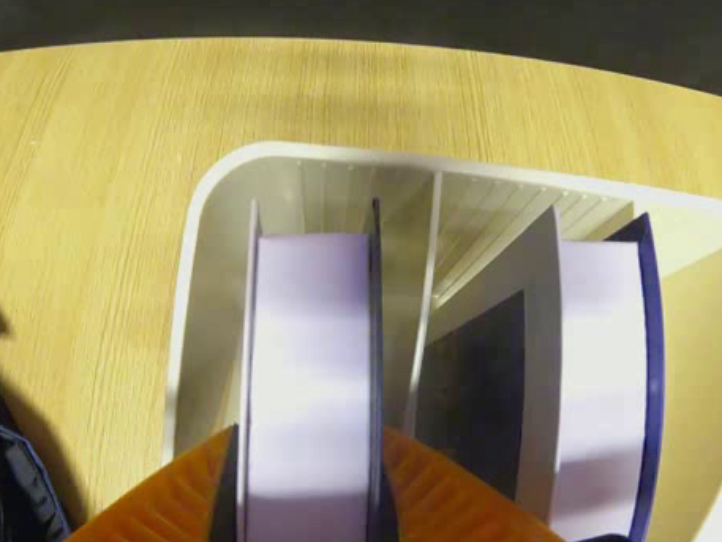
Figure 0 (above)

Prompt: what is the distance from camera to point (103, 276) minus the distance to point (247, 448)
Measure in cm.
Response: 23.0 centimeters

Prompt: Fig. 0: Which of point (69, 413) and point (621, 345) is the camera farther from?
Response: Point (69, 413)

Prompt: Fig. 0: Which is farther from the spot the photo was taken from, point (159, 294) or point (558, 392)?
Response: Point (159, 294)

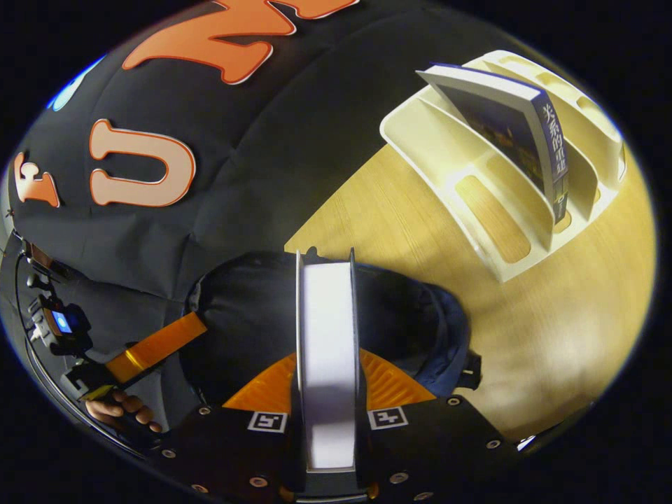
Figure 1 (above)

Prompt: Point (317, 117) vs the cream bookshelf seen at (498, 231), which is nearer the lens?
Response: The cream bookshelf seen at (498, 231)

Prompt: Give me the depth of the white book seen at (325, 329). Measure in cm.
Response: 12.1 centimeters

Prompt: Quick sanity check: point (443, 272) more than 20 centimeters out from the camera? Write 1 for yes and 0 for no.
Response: 1

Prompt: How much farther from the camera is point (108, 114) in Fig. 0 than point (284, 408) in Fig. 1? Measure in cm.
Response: 30.8 centimeters

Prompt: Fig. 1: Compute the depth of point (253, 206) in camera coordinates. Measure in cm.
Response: 57.6 centimeters

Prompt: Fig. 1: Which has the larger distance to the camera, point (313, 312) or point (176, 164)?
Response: Point (176, 164)

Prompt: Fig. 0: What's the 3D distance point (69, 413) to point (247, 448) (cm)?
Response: 28.0 centimeters

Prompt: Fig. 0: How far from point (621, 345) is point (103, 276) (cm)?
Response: 34.5 centimeters

